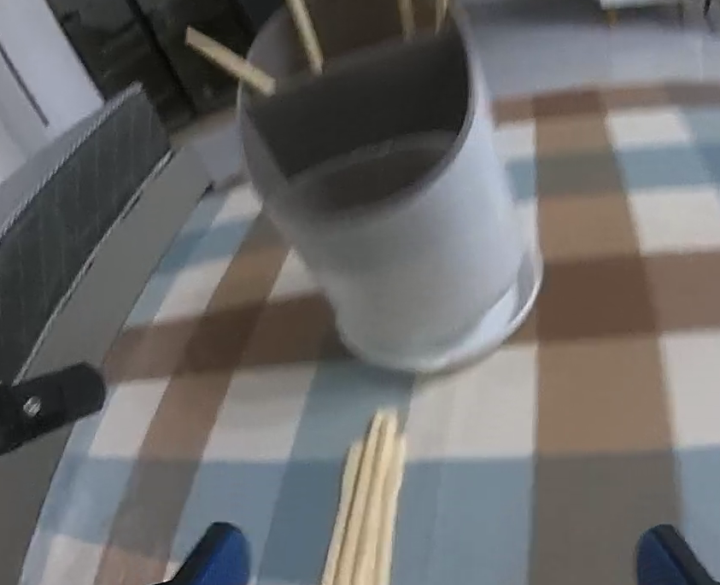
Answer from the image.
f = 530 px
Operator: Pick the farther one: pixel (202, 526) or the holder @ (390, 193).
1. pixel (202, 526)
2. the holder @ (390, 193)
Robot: 1
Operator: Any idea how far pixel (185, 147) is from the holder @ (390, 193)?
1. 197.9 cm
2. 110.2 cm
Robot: 2
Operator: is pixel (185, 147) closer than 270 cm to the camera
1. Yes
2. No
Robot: 1
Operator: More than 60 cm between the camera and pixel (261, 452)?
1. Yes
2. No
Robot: 2
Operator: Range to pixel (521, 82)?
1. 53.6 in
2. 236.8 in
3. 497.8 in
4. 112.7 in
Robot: 1
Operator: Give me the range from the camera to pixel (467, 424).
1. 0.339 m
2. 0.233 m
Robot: 2
